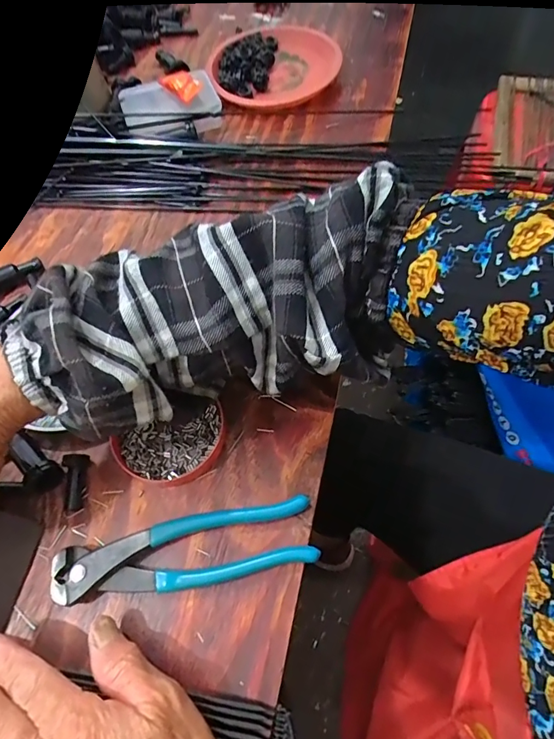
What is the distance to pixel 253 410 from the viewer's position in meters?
0.321

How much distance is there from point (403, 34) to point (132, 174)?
0.386 metres

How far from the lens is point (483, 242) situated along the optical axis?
0.184 m

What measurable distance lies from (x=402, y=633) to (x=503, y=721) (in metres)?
0.182

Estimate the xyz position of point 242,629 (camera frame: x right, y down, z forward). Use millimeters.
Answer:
(-21, 157, 260)

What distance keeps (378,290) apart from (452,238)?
0.138 ft

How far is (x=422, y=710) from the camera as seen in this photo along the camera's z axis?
17.85 inches

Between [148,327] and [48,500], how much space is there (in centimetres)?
16.9

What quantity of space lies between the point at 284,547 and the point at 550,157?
0.863 meters

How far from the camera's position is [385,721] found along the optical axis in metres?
0.454

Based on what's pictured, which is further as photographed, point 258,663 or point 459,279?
point 258,663

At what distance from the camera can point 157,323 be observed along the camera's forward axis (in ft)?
0.735

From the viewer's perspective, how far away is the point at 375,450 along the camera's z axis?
0.497m

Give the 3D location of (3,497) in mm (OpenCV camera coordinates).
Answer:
(-189, 88, 298)

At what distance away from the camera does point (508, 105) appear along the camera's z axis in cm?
77.8

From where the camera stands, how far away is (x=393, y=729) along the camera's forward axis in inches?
17.65

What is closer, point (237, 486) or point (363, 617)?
point (237, 486)

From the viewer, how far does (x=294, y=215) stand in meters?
0.223

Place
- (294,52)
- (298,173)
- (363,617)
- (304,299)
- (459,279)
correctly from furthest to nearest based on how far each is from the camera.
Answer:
(363,617) → (294,52) → (298,173) → (304,299) → (459,279)

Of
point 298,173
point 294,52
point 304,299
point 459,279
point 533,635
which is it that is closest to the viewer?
point 459,279

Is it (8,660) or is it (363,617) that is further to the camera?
(363,617)

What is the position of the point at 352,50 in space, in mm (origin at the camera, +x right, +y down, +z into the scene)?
(95, -401, 543)

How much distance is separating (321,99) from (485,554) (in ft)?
1.672
